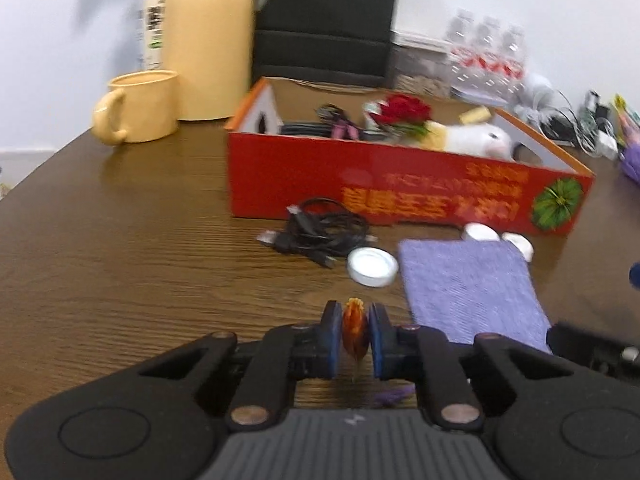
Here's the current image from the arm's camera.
From the middle of the image, which direction, left or right, should a sideways sweep go so that it meets the yellow mug on its way to the border? -> Left.
If you packed items into a bag while scanning the picture left to right, would the yellow mug go in after the white cap at (370, 266)? -> No.
Should a claim that the yellow mug takes up more space than the white cap at (370, 266) be corrected? -> No.
If y counts upward from the bottom of the image, does max(y of the yellow mug, y of the white cap at (370, 266)) equal the y of the yellow mug? -> Yes.
Is this statement true or false: the white cap at (370, 266) is larger than the yellow mug in real life? -> False.
